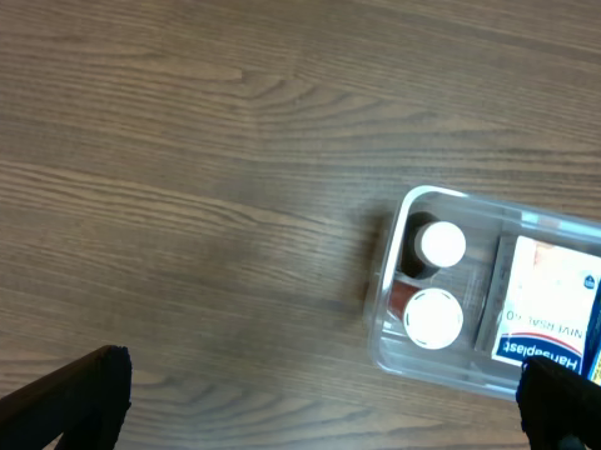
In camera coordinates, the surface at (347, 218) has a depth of 37.3 centimetres.
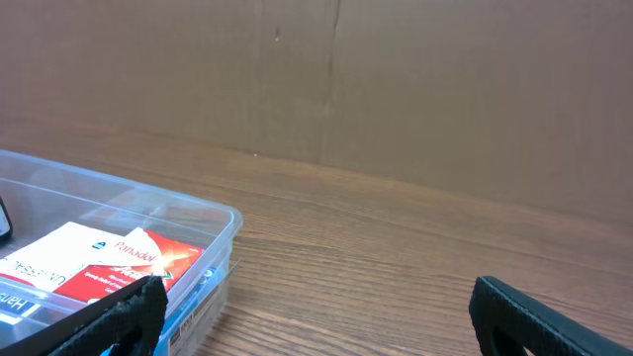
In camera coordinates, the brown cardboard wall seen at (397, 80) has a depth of 54.5 centimetres.
